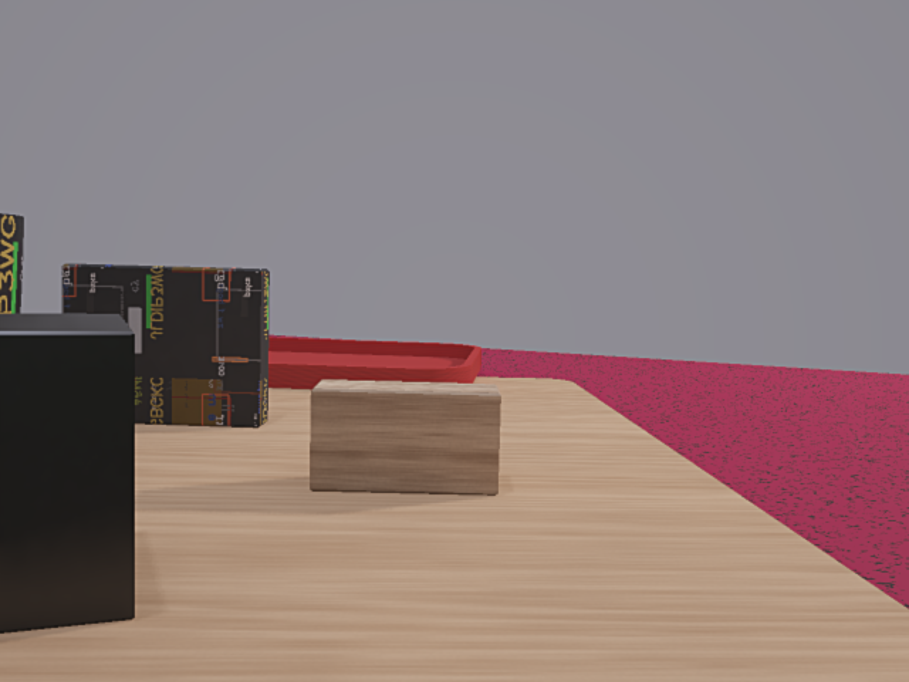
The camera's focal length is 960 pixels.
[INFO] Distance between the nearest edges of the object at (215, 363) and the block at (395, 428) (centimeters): 7.6
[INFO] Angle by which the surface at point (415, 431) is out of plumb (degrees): 0
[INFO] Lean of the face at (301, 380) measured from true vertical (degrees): 0
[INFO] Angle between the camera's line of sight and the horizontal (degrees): 5
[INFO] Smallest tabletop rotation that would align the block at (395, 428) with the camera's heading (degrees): 89
